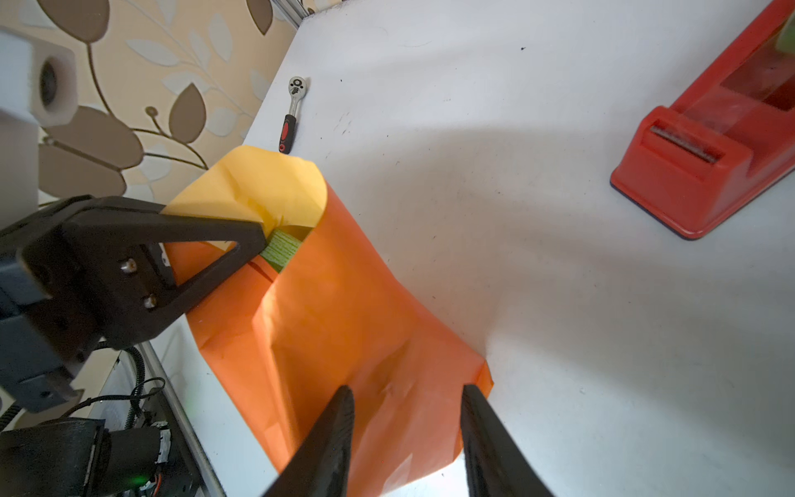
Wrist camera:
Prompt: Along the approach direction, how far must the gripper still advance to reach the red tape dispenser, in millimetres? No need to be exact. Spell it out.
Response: sixty-eight millimetres

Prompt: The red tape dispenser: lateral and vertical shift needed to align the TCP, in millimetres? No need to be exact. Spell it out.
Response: one hundred forty-one millimetres right, sixty-five millimetres up

